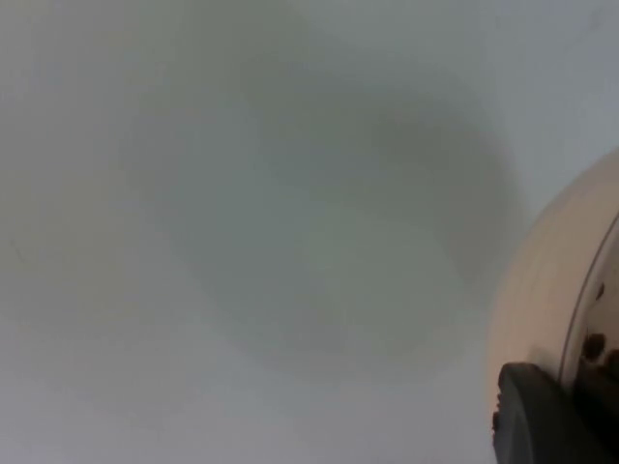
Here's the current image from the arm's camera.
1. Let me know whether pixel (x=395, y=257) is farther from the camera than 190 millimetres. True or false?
true
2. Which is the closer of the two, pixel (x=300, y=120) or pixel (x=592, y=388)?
Pixel (x=592, y=388).
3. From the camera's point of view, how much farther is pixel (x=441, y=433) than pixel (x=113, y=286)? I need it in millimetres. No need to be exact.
Roughly 39 millimetres farther from the camera.
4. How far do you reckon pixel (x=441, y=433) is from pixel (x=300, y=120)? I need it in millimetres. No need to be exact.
approx 149 millimetres
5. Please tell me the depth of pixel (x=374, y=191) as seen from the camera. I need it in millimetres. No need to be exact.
252 millimetres.
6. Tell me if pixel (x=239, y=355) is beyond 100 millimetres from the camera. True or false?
true
